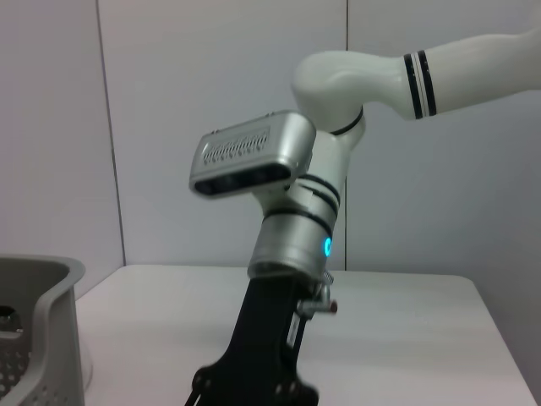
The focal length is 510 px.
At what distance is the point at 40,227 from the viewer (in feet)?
2.237

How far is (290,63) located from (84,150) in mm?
335

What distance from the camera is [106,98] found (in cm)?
82.9

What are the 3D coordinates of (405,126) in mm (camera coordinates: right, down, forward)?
(212, -122, 782)

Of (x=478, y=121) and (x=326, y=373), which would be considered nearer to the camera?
(x=326, y=373)

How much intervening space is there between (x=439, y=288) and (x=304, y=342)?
0.849ft

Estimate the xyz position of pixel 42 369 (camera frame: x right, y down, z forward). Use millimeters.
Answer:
(-121, 89, 284)

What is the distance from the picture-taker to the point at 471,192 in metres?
0.794

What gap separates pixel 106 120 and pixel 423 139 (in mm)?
498

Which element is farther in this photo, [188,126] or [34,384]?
[188,126]

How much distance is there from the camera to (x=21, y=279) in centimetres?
37.5

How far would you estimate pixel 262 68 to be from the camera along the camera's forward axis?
789 millimetres

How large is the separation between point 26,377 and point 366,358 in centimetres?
39.9

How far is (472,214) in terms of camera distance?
80.3cm

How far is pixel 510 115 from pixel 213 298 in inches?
20.04

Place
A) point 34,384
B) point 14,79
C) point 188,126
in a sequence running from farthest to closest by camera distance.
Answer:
point 188,126
point 14,79
point 34,384

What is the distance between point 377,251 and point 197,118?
362 millimetres

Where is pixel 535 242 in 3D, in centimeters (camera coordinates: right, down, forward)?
(41.7, 5.5, 80.1)

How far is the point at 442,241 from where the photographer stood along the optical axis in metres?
0.821

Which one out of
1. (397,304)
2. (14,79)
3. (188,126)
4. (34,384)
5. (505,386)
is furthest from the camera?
(188,126)

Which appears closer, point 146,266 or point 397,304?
point 397,304

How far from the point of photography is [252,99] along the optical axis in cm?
80.4

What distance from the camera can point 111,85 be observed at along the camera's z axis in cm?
82.7
